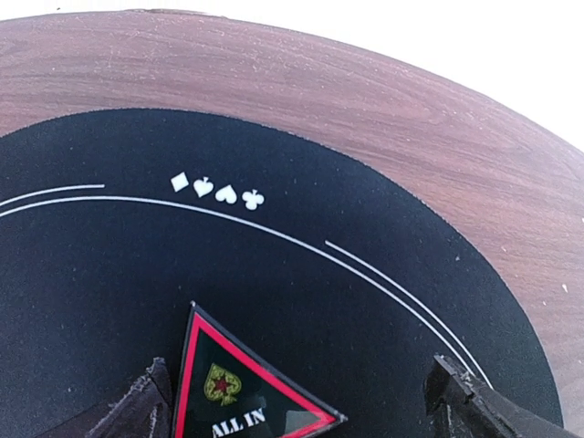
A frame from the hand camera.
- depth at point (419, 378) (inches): 4.4
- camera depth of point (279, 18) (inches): 8.0
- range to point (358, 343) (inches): 4.5
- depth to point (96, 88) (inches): 5.6
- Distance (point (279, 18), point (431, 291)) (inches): 8.3
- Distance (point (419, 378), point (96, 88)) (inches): 8.7
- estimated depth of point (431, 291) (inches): 5.1
